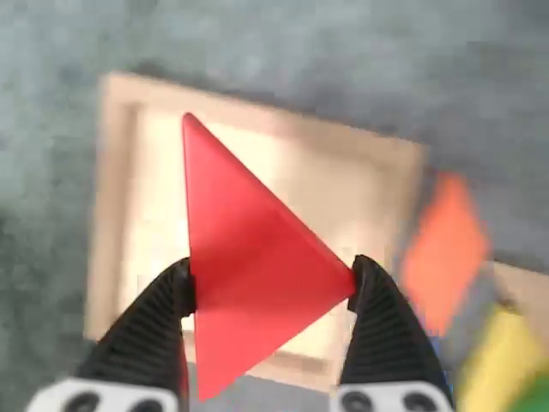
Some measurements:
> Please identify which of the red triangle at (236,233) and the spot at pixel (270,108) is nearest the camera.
The red triangle at (236,233).
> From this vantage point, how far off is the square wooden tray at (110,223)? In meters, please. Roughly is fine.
About 0.17 m.
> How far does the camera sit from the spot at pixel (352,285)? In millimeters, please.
About 117 mm.
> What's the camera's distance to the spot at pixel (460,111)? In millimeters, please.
About 153 mm.
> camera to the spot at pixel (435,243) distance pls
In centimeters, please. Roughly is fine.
About 17 cm.
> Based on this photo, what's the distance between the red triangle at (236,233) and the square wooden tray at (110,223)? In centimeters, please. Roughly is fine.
About 9 cm.
